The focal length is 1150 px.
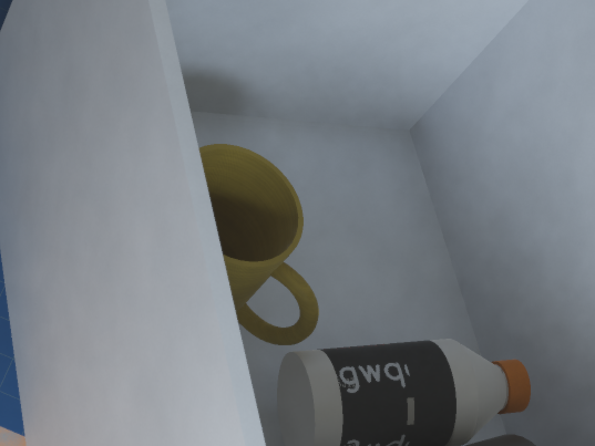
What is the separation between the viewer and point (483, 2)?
683 mm

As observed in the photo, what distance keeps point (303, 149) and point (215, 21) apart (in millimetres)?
128

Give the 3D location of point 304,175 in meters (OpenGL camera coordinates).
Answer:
(0.004, 0.030, -0.730)

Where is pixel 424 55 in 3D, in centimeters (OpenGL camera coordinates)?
(8.0, 10.5, -71.9)

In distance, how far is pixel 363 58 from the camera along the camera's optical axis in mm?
706

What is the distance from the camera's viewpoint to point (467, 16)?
69.1 cm

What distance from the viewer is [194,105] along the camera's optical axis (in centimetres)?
71.0

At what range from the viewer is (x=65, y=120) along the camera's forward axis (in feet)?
1.711

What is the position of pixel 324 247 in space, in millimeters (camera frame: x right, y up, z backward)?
(16, -15, -707)

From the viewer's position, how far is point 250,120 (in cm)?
73.4

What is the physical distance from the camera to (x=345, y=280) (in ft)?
2.299

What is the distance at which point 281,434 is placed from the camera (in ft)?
2.049

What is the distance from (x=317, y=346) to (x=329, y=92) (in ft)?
0.553

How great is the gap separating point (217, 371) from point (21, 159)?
24.4cm

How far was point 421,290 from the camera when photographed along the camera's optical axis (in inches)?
28.54

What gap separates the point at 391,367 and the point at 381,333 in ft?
0.315
